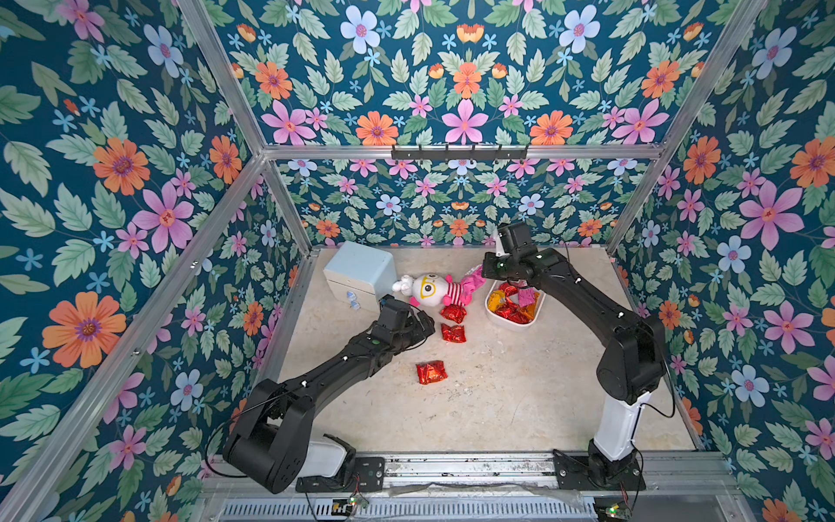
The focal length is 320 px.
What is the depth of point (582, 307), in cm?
56.1
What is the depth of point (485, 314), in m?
1.031
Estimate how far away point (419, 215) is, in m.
1.154
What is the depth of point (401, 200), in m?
1.110
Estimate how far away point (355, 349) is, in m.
0.611
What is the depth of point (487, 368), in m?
0.924
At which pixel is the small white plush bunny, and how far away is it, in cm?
(404, 285), 105.6 cm
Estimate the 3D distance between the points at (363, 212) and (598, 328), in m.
0.874
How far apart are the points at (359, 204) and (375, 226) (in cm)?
11.2
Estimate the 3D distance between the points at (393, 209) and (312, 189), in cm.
27.6
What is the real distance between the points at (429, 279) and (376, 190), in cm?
35.0
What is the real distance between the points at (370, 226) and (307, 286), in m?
0.310
